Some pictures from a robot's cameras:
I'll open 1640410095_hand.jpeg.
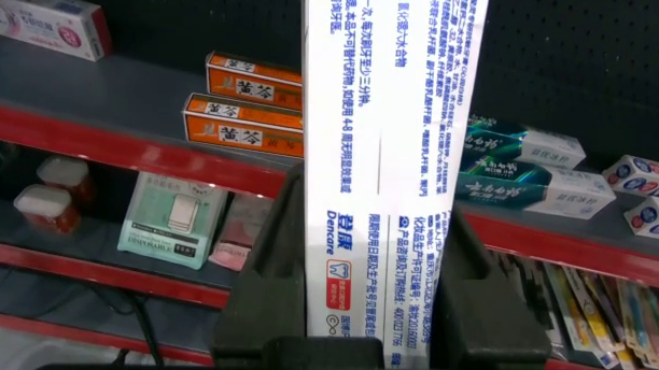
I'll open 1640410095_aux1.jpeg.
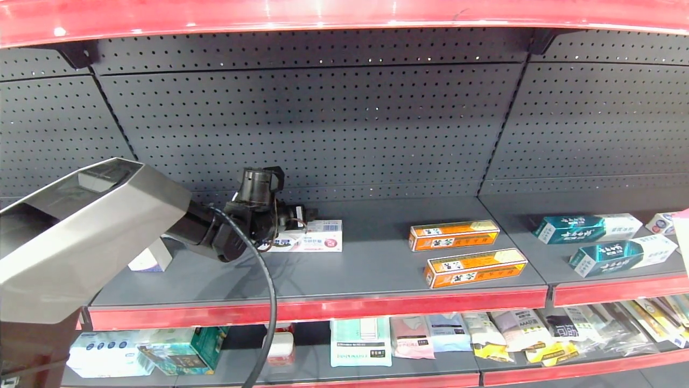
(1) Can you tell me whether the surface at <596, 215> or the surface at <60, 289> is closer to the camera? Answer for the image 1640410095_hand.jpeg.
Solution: The surface at <596, 215>.
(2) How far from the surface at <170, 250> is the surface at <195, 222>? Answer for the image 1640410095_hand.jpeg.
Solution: 3.0 inches.
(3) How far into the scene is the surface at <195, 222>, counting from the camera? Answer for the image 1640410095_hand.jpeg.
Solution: 28.9 inches.
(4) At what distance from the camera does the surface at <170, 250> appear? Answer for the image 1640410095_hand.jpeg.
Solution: 28.7 inches.
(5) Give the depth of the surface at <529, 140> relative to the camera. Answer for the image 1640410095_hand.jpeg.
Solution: 18.8 inches.
